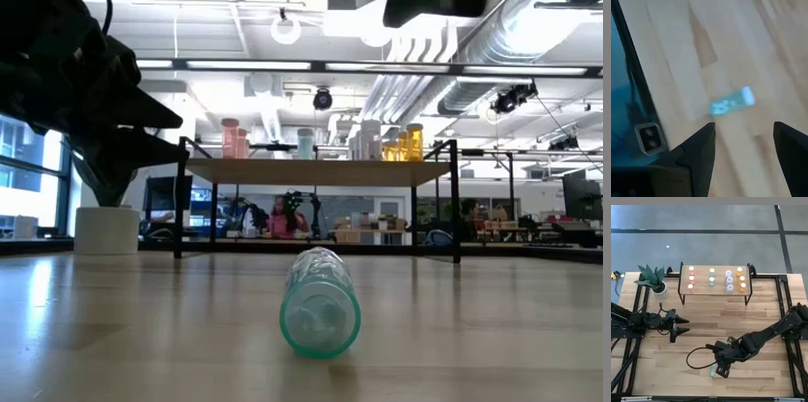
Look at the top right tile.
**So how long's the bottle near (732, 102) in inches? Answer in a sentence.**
Along its longest axis, the bottle near (732, 102) measures 2.7 inches.

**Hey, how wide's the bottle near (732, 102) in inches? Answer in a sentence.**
Side to side, the width of the bottle near (732, 102) is about 0.9 inches.

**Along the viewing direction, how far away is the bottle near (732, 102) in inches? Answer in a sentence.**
The bottle near (732, 102) has a depth from the camera of 9.9 inches.

